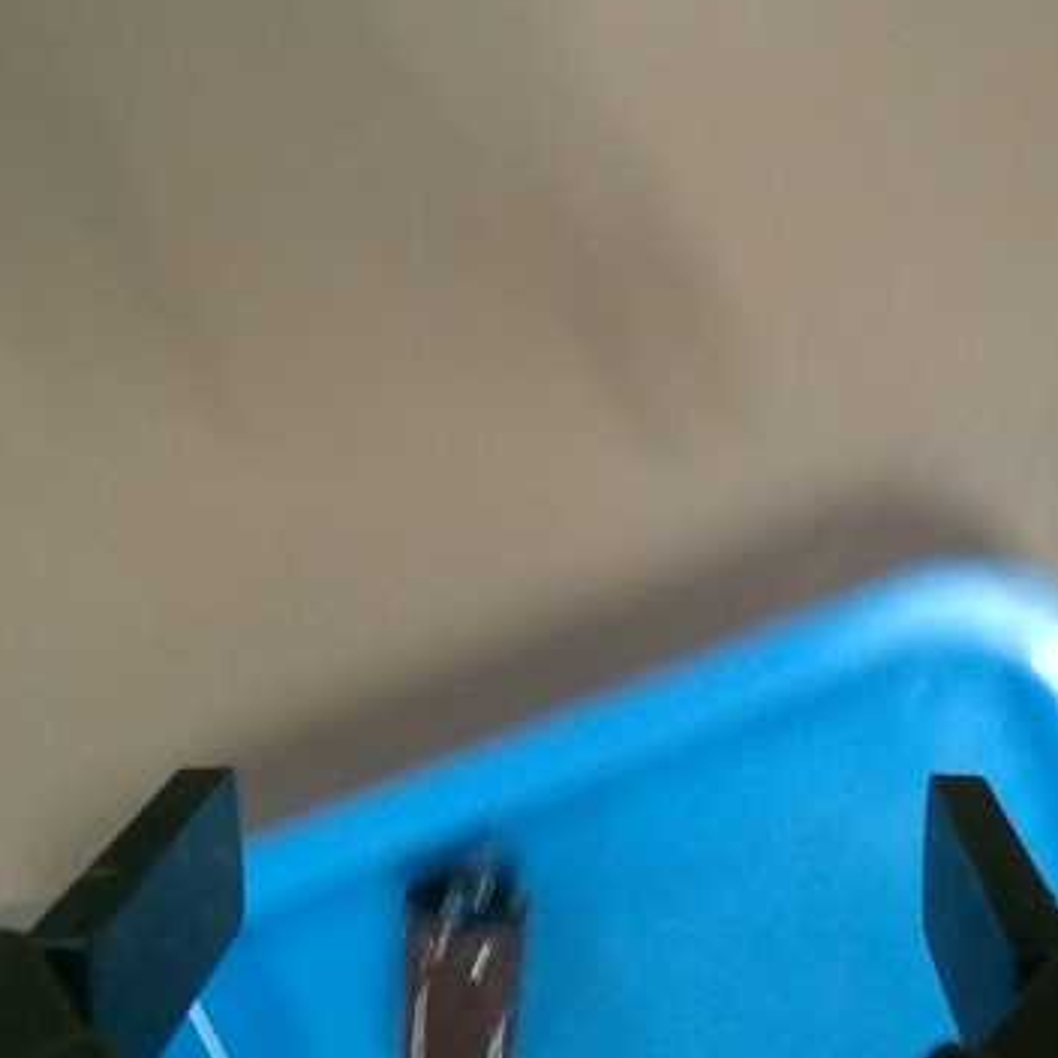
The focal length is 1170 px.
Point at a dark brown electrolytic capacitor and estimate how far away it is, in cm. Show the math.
Position in the image: (461, 912)
Edge pixels: (406, 984), (514, 989)
Span in the image = sqrt((514 - 406)^2 + (989 - 984)^2) = 108 px
True span ≈ 2.4 cm
Depth = focal length * true span / span in the image = 1170 * 2.4 / 108 = 26.0 cm
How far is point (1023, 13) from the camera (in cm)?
24.9
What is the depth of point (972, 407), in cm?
26.1
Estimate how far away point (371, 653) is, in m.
0.276
